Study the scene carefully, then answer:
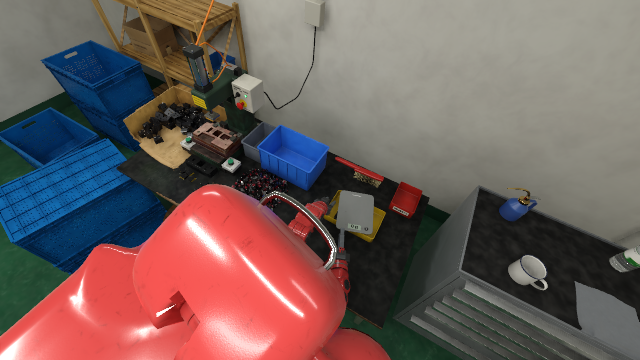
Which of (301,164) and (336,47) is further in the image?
(336,47)

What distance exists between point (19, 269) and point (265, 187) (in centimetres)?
182.9

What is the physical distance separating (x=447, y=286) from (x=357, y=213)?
1.556ft

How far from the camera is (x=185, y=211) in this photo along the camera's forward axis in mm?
249

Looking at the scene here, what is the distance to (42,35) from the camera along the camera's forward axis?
235.4cm

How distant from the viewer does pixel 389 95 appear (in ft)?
5.59

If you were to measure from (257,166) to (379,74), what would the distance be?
2.993 feet

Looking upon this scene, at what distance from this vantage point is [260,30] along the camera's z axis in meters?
1.85

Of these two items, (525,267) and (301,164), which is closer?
(525,267)

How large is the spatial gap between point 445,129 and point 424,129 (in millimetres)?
125

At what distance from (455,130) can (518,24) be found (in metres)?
0.60

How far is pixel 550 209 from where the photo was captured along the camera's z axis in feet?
5.54

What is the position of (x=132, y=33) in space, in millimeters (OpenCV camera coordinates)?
(-1419, -1108, 2056)

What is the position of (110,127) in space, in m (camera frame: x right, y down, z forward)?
(-1.809, -0.453, 2.347)

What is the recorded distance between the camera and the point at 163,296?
0.23m

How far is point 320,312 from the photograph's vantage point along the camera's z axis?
0.669ft

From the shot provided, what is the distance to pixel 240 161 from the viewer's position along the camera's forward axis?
4.949 ft

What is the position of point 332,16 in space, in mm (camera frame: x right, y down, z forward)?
(71, -928, 1543)

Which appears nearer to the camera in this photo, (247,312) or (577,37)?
(247,312)

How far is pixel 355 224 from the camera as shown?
125.2 cm

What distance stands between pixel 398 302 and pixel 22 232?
77.85 inches

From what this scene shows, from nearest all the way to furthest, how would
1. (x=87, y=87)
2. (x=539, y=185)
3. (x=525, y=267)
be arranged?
(x=525, y=267) → (x=539, y=185) → (x=87, y=87)

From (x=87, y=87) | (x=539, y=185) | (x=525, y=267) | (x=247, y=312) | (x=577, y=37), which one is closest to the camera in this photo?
(x=247, y=312)
